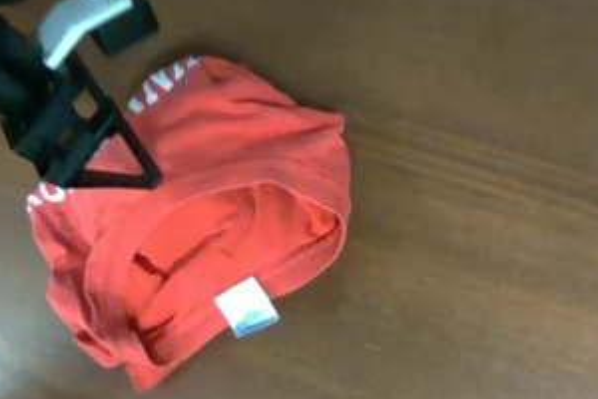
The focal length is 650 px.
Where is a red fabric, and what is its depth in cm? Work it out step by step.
Location: (244, 214)
Edges: (50, 299), (327, 112)
Apparent size = √((327 - 50)² + (299 - 112)²) = 334 px
Actual size ≈ 26.2 cm
Distance = focal length × actual size / apparent size = 650 × 26.2 / 334 = 51.0 cm
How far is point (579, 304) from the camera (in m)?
0.446
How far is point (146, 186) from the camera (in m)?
0.473
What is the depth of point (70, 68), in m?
0.438
